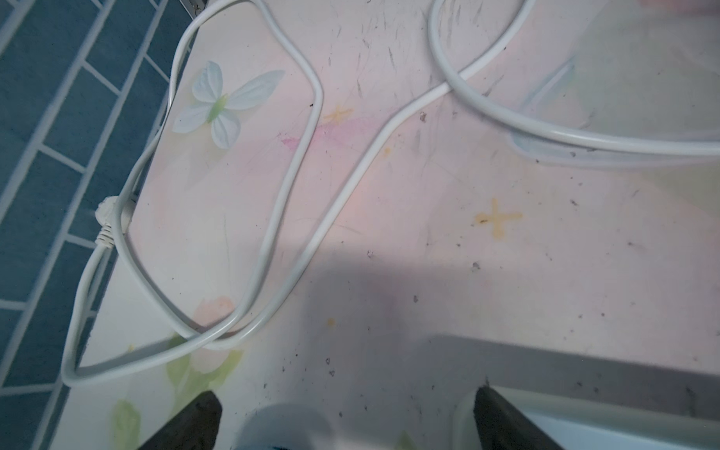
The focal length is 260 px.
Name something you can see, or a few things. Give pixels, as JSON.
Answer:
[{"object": "white power cord", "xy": [287, 188]}]

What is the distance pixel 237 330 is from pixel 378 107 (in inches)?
7.00

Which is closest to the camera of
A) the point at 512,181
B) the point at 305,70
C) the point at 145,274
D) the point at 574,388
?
the point at 574,388

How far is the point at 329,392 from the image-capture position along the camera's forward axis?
13.8 centimetres

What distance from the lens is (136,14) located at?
0.312 meters

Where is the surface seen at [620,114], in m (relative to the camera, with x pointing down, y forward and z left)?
(-0.059, 0.166, -0.150)

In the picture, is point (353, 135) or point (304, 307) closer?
point (304, 307)

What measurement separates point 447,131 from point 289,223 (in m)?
0.123

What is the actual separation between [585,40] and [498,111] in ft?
0.255

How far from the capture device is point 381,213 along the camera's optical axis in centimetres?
17.2

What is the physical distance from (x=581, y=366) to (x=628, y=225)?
0.072 metres

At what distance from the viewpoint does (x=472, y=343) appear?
0.135 metres

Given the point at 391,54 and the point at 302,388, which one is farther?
the point at 391,54

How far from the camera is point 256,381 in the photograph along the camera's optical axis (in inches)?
5.81

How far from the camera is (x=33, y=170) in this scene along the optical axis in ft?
0.757

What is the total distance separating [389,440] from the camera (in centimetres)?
12.5

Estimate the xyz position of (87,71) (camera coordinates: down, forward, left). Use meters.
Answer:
(-0.152, 0.272, 0.288)

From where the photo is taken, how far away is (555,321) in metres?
0.132
